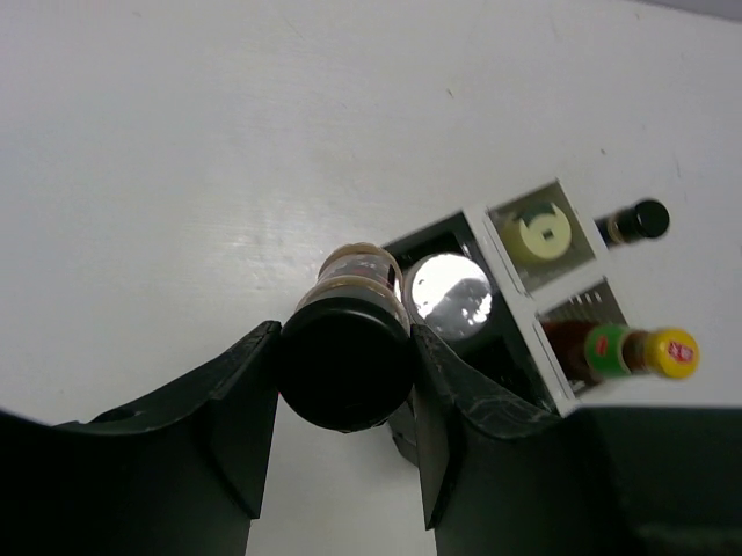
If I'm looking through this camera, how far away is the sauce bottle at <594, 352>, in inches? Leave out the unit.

13.1

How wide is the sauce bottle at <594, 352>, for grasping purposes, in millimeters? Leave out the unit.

37

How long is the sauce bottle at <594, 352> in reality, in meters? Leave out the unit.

0.101

